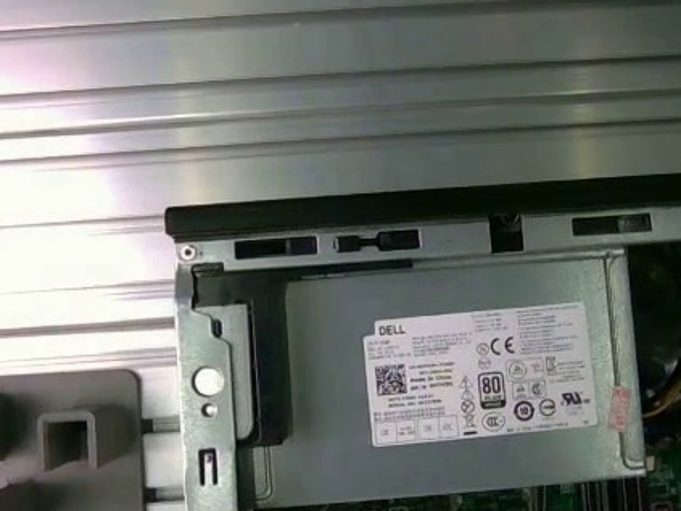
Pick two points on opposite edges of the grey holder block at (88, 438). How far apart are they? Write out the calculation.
Physical size ~ 5.3 cm
Edges: (38, 442), (133, 436)
Size in pixels = sqrt((133 - 38)**2 + (442 - 436)**2) = 95 px
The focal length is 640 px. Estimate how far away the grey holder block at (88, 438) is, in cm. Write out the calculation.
Depth = focal length * physical size / size in pixels = 640 * 5.3 / 95 = 35.7 cm
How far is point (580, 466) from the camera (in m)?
0.216
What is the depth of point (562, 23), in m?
0.389
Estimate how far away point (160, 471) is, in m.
0.368
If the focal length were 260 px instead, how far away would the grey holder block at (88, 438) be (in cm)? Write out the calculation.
Depth = focal length * physical size / size in pixels = 260 * 5.3 / 95 = 14.5 cm
